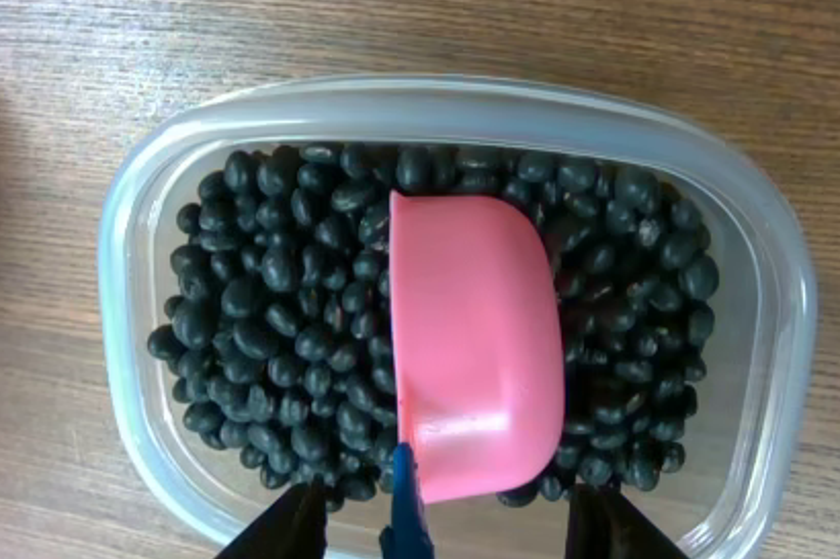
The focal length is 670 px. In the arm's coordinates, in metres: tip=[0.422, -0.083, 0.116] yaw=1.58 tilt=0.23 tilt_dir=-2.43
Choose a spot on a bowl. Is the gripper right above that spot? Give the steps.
Bowl: pixel (711, 506)
Going straight down, the gripper lands at: (486, 396)
Offset right in the picture ≈ 0.051 m
Offset up in the picture ≈ -0.032 m
Picture right, in the arm's axes = (cos(yaw), sin(yaw)) = (cos(1.58), sin(1.58)) = (-0.009, 1.000)
Picture up, in the arm's axes = (-sin(yaw), cos(yaw)) = (-1.000, -0.009)
Move = offset right * picture right + offset up * picture up = 0.051 * (-0.009, 1.000) + (-0.032) * (-1.000, -0.009) = (0.032, 0.051) m
New position = tip + move = (0.422, -0.083) + (0.032, 0.051) = (0.454, -0.032) m
Distance to move = sqrt(0.032^2 + 0.051^2) = 0.060 m
Lined up (within 0.02 m)? 0.060 >= 0.02, so no
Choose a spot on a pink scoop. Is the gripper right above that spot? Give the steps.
Pink scoop: pixel (474, 312)
Going straight down, the gripper lands at: (486, 396)
Offset right in the picture ≈ -0.003 m
Offset up in the picture ≈ 0.015 m
Picture right, in the arm's axes = (cos(yaw), sin(yaw)) = (cos(1.58), sin(1.58)) = (-0.009, 1.000)
Picture up, in the arm's axes = (-sin(yaw), cos(yaw)) = (-1.000, -0.009)
Move = offset right * picture right + offset up * picture up = -0.003 * (-0.009, 1.000) + 0.015 * (-1.000, -0.009) = (-0.015, -0.003) m
New position = tip + move = (0.422, -0.083) + (-0.015, -0.003) = (0.407, -0.086) m
Distance to move = sqrt((-0.015)^2 + (-0.003)^2) = 0.015 m
Lined up (within 0.02 m)? 0.015 < 0.02, so yes
